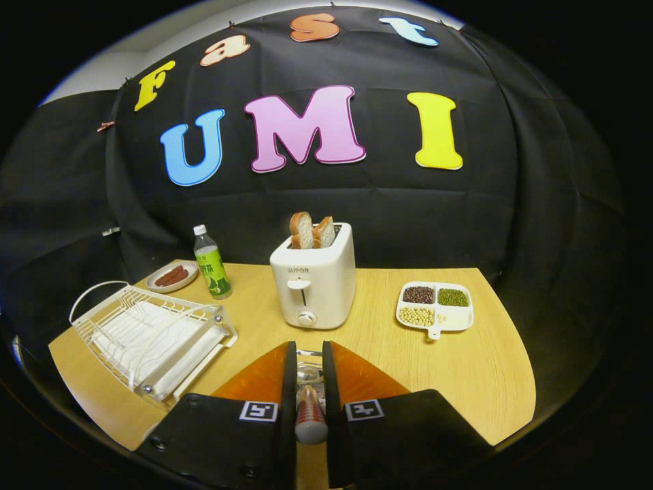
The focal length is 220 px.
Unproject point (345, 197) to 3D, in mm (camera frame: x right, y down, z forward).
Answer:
(58, -161, 645)

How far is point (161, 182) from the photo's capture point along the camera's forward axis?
693 millimetres

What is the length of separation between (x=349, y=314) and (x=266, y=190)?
0.484 m

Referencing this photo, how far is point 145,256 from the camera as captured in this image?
87.3cm

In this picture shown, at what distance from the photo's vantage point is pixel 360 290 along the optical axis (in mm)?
518

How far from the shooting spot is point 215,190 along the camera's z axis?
678 mm

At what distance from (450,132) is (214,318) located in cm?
81.2

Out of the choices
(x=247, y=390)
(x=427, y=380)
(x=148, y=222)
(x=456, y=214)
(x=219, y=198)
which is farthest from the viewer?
(x=148, y=222)

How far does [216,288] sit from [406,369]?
1.548 ft

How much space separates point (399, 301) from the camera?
0.426 m

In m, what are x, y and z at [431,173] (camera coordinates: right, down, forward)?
(0.316, -0.248, 0.583)

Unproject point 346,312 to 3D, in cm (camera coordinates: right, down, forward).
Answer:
(3.9, 14.5, 40.0)

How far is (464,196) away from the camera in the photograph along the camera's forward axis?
59.7 cm

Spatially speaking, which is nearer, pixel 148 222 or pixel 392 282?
pixel 392 282

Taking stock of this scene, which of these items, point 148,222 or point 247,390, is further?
point 148,222

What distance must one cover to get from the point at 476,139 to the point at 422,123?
7.72 inches

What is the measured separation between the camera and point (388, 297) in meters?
0.473

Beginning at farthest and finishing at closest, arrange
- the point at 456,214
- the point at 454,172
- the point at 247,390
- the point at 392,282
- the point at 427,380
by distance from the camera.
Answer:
the point at 456,214
the point at 454,172
the point at 392,282
the point at 427,380
the point at 247,390

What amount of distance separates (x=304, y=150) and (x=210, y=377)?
0.672m

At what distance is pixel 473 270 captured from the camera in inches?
20.29

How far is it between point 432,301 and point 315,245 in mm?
274

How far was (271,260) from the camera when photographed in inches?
14.53

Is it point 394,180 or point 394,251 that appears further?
point 394,251
